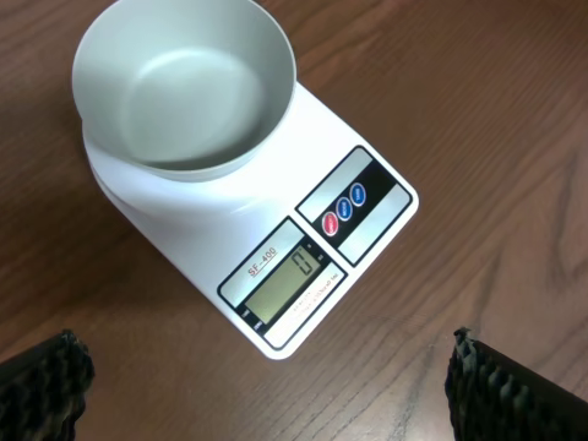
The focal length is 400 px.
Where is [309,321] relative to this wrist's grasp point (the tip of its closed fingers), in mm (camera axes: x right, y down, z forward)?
(15, 30, 156)

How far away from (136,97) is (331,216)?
0.148 metres

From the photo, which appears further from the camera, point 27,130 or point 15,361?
point 27,130

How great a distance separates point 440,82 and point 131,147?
0.248m

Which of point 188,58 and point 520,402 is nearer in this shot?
point 520,402

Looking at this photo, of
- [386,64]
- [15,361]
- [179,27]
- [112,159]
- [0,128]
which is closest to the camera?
[15,361]

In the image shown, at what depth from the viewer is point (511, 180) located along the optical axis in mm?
316

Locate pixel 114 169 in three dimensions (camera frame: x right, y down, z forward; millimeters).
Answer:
(-105, -30, 226)

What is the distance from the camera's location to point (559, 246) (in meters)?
0.305

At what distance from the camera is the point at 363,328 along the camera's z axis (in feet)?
0.883

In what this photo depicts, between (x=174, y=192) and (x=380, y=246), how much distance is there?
5.47 inches

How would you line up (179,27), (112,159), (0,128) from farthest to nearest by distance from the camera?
(0,128), (179,27), (112,159)

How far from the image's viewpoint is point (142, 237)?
0.266 meters

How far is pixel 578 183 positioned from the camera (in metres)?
0.323

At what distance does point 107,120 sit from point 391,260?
0.205 meters

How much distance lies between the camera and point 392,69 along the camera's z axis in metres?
0.330

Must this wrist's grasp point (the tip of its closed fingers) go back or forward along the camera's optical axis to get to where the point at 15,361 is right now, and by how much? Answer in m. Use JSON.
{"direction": "back", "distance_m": 0.021}

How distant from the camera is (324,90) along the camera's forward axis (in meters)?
0.316

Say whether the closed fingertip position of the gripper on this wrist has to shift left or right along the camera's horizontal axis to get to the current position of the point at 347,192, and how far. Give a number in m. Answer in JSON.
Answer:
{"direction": "right", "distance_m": 0.042}

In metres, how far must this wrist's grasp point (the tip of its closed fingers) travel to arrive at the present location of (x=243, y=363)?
0.170

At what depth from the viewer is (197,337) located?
0.254 m

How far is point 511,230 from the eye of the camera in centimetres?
30.4

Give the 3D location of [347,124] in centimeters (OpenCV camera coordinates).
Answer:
(3.7, -6.8, 28.5)

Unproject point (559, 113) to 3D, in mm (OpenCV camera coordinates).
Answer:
(219, -89, 339)

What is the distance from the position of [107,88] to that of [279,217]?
130 mm

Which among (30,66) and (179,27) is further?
(30,66)

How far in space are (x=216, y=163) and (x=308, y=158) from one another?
6.5 cm
